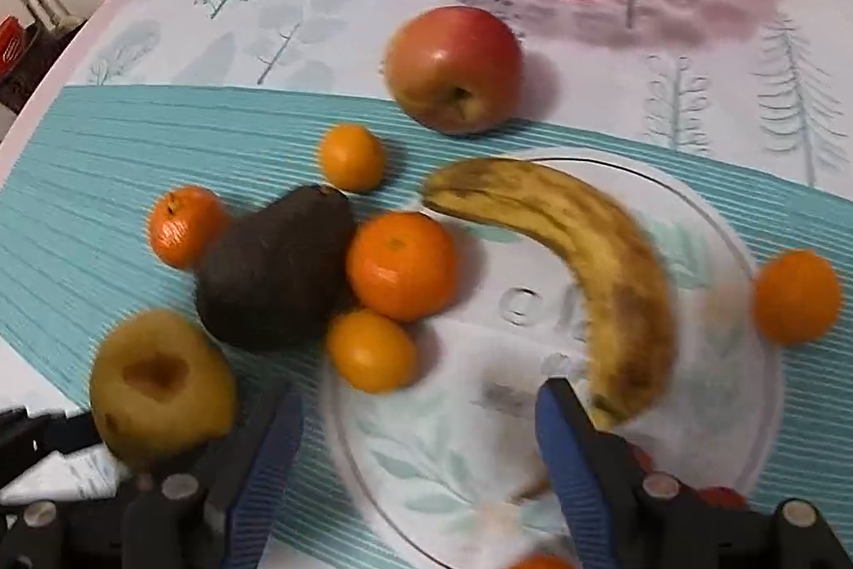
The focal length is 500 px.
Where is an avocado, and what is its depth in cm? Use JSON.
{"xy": [273, 282], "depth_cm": 19.0}
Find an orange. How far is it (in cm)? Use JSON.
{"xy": [400, 256], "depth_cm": 19.5}
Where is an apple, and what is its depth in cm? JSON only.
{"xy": [455, 60], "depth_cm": 20.6}
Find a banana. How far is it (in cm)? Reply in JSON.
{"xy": [537, 200], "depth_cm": 19.8}
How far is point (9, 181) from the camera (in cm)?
36.0
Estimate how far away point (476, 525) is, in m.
0.178
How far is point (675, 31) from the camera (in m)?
0.256
